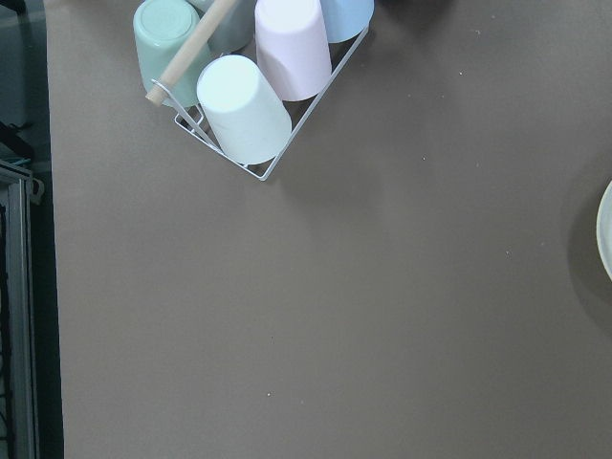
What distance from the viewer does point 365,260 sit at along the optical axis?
0.50 metres

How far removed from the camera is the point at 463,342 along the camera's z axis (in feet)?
1.58

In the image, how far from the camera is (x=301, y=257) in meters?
0.51

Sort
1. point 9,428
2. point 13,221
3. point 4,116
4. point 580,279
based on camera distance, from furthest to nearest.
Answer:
point 4,116
point 13,221
point 9,428
point 580,279

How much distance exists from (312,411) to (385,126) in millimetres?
333

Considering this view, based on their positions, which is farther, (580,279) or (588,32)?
(588,32)

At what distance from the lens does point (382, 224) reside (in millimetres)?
506

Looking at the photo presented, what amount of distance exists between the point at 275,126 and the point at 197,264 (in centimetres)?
19.7

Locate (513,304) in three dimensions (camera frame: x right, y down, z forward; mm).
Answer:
(224, 79, 482)

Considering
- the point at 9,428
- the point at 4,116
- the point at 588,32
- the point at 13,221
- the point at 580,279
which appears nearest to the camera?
the point at 580,279

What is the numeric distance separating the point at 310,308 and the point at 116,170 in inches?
11.37

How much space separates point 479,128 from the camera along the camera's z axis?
0.51 metres

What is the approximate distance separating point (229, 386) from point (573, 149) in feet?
1.53

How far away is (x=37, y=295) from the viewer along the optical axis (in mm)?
1282

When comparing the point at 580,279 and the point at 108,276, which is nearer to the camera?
the point at 580,279

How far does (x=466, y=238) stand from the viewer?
49.5cm

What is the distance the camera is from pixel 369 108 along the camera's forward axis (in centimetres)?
52.4

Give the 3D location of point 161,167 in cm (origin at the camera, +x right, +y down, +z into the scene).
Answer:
(-17.6, -7.8, 53.8)

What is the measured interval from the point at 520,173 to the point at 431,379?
0.816ft

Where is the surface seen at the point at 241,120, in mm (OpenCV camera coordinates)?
(-56, -97, 385)

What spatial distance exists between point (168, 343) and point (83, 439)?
146 mm

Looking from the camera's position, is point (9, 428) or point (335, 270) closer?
point (335, 270)

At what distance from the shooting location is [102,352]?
0.52 metres
